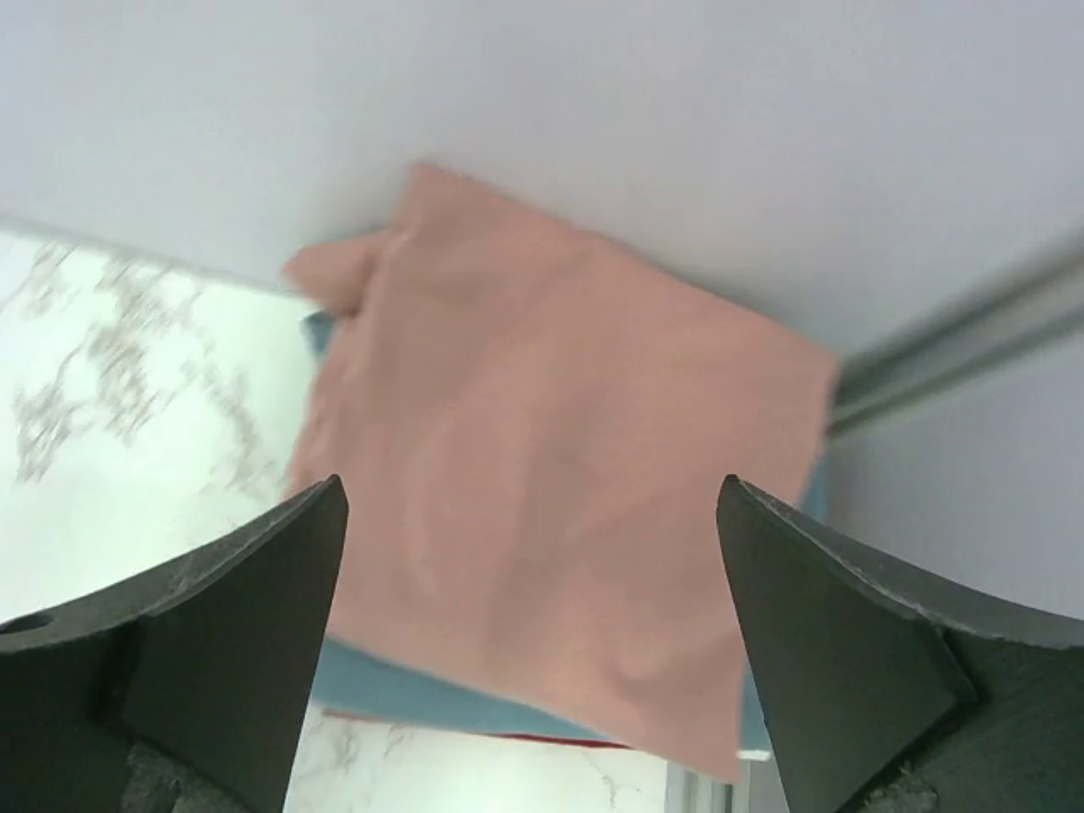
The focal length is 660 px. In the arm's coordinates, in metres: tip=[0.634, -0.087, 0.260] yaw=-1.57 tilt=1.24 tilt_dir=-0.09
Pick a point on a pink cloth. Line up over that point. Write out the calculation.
Pink cloth: pixel (536, 407)
Going straight down, the gripper lands at: (443, 578)
Error right in the image ≈ 0.036 m
Error up in the image ≈ 0.074 m
Image right, in the arm's axes = (cos(yaw), sin(yaw)) = (cos(-1.57), sin(-1.57)) = (0.001, -1.000)
Image up, in the arm's axes = (-sin(yaw), cos(yaw)) = (1.000, 0.001)
Move = error right · image right + error up · image up = 0.036 · (0.001, -1.000) + 0.074 · (1.000, 0.001) = (0.074, -0.036) m
Target = tip + move = (0.634, -0.087) + (0.074, -0.036) = (0.708, -0.123) m
Length of the move = √(0.074² + (-0.036)²) = 0.082 m
Already lined up (within 0.02 m)? 0.082 ≥ 0.02, so no
